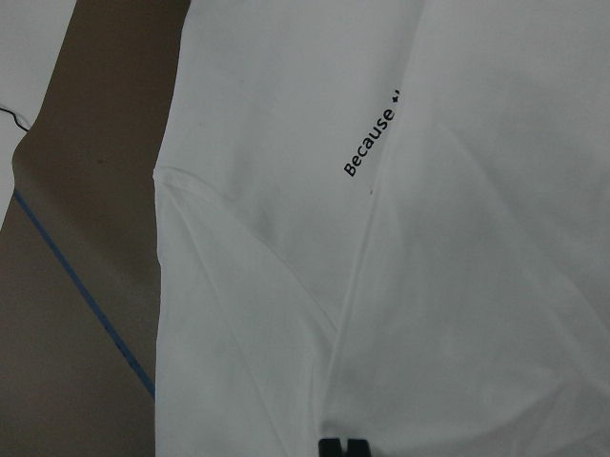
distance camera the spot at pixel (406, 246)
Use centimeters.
24.3 centimeters

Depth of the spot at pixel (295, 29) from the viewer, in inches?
11.4 inches

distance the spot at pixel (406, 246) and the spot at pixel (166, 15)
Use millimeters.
269 millimeters

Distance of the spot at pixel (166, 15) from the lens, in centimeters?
35.3 centimeters

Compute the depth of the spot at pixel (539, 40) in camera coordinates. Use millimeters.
214 millimeters

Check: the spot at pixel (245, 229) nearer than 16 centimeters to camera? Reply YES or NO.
NO

